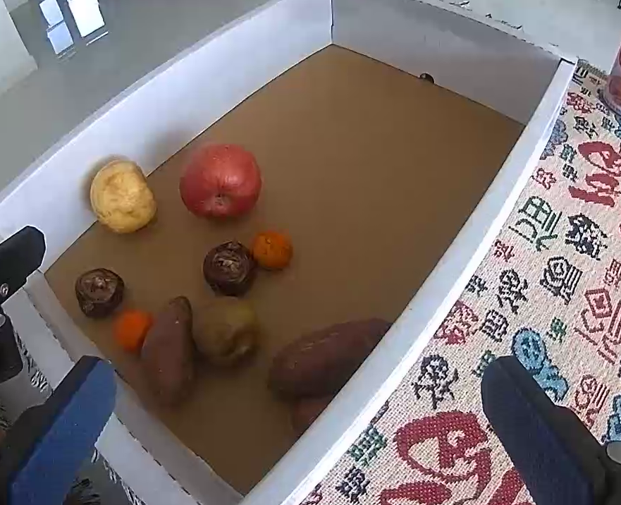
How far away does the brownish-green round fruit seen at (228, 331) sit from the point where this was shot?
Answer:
284 mm
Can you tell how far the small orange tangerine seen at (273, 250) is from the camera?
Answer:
328 mm
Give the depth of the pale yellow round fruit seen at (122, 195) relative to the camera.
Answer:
322 mm
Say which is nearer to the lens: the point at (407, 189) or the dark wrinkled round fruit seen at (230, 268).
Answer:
The dark wrinkled round fruit seen at (230, 268)
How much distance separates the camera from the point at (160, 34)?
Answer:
1615 mm
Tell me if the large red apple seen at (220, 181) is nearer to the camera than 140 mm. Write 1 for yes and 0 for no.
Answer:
0
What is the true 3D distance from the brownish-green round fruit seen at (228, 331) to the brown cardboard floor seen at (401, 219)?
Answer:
173 mm
